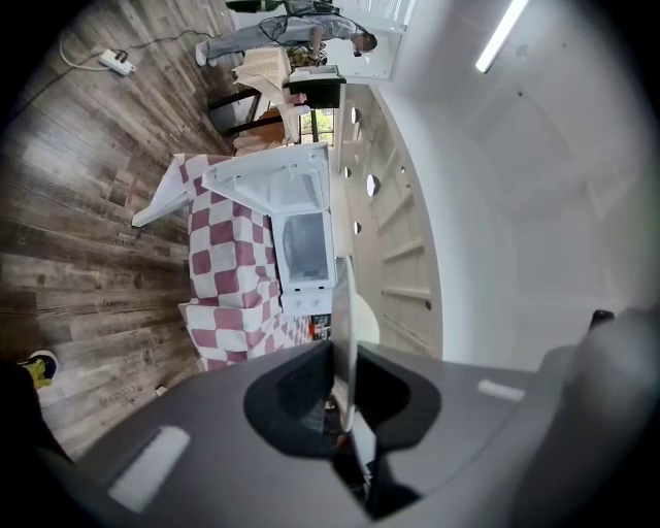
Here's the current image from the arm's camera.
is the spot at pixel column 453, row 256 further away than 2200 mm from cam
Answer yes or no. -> No.
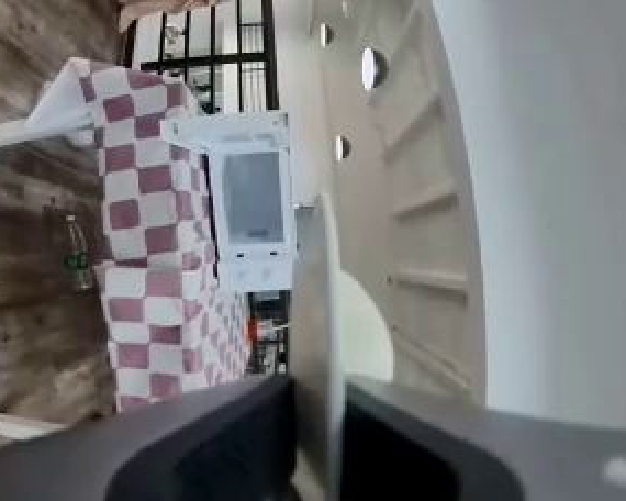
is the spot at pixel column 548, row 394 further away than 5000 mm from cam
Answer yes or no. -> No.
